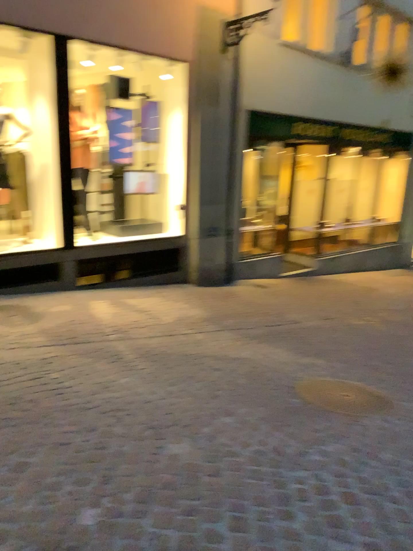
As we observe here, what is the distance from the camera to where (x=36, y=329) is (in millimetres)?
4145

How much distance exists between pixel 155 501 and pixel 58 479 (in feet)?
1.47

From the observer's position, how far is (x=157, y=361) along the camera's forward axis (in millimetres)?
3646

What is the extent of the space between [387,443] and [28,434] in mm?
1979

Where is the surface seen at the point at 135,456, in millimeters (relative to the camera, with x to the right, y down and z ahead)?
(-346, 920, 2248)

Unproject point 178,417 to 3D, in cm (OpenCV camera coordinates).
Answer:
(-16, 88, 270)

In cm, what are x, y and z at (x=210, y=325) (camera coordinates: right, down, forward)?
(6, 60, 493)

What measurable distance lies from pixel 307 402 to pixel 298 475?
94 centimetres

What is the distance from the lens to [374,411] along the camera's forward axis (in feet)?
10.1

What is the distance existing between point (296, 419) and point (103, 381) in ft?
4.34

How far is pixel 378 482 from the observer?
221 cm

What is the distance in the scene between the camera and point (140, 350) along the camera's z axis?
152 inches

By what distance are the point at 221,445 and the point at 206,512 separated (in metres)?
0.55

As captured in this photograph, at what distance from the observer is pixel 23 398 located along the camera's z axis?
2762 mm

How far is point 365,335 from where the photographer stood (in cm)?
494

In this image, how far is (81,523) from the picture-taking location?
1.75m

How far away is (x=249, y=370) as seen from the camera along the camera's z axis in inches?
144
